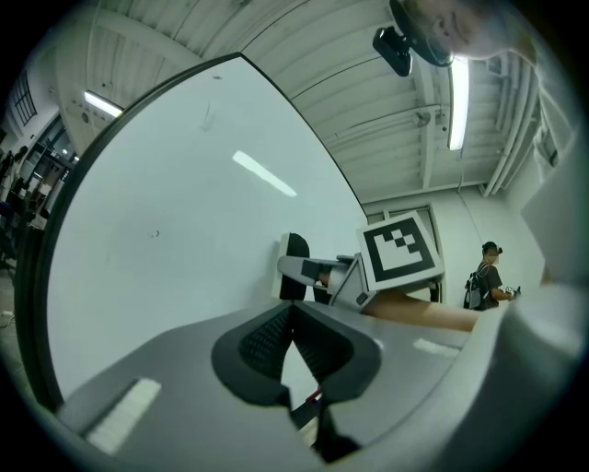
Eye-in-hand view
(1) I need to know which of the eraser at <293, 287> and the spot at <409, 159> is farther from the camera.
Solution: The spot at <409, 159> is farther.
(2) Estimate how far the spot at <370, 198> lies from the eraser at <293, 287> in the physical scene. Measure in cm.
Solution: approx 226.9 cm
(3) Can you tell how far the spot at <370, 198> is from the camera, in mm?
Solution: Looks like 2005 mm.
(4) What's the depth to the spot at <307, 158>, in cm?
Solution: Close to 34.0 cm.
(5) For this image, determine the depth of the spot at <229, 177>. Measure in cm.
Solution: The spot at <229, 177> sits about 16.9 cm away.
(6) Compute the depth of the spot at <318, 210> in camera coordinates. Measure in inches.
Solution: It's roughly 13.6 in from the lens.
